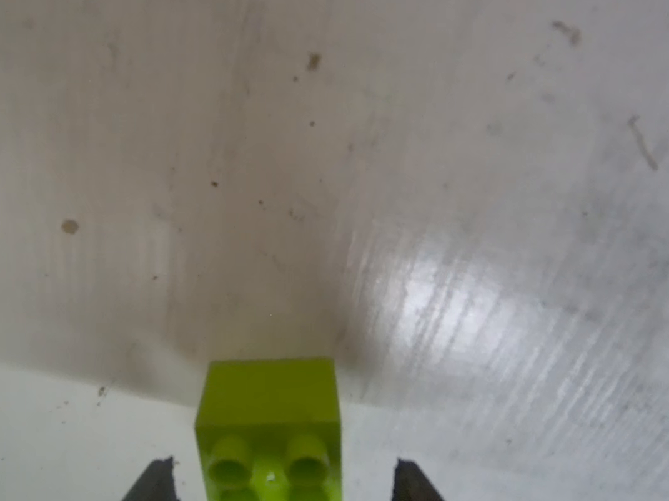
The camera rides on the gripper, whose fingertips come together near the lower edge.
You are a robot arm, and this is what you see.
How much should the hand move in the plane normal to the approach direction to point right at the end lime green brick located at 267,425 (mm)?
I'd say 3 mm to the left and 20 mm up.
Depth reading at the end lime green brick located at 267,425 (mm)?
84 mm.
